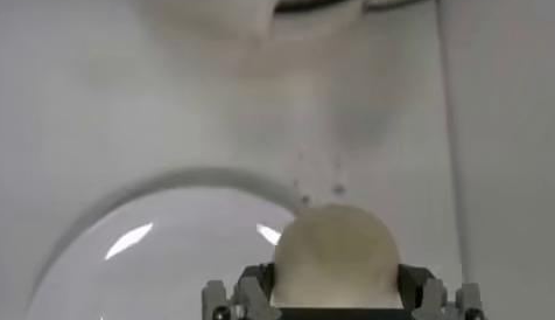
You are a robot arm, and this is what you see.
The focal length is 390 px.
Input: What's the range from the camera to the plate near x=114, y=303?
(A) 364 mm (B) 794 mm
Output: (A) 364 mm
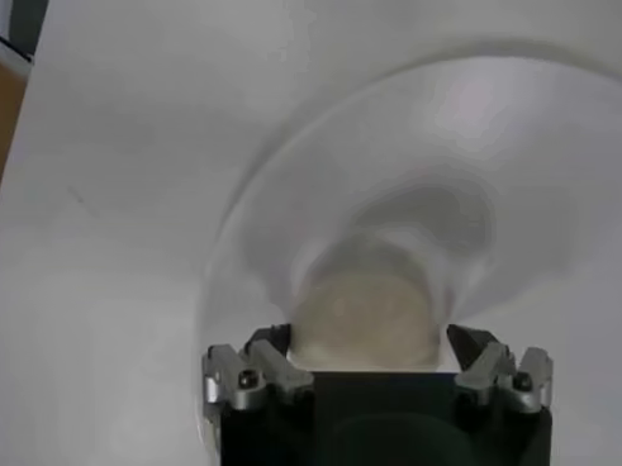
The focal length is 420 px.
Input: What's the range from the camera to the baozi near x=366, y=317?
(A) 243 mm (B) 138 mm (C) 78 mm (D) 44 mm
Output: (A) 243 mm
